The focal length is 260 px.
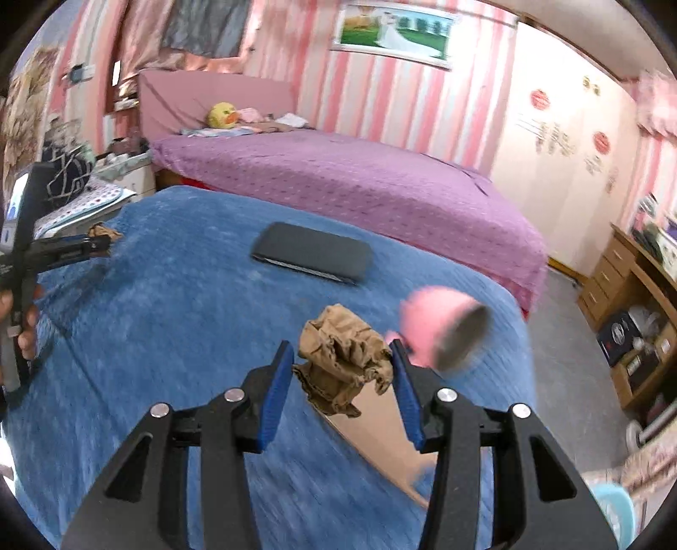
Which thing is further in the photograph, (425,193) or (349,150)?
(349,150)

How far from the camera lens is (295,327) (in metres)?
0.259

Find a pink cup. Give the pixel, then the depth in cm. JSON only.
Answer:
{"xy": [444, 330], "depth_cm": 19.9}

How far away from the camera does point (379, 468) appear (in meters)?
0.151

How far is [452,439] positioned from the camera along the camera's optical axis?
0.054 meters

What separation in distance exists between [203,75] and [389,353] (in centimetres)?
225.3

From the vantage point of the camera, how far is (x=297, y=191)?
980mm

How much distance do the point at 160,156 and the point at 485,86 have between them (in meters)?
2.913

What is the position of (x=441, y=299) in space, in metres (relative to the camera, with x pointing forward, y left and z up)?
(0.225, -0.093, -0.020)

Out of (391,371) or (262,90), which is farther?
(262,90)

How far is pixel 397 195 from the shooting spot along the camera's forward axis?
87.3cm

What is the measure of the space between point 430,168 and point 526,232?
81.0 centimetres

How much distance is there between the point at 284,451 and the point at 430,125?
2.912 metres

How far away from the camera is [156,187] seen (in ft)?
4.097

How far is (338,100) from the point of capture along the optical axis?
8.005ft

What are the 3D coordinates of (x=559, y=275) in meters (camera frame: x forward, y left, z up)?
(1.831, -2.104, 0.023)

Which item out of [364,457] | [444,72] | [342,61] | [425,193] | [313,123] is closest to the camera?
[364,457]

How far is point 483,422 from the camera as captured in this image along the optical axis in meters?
0.064
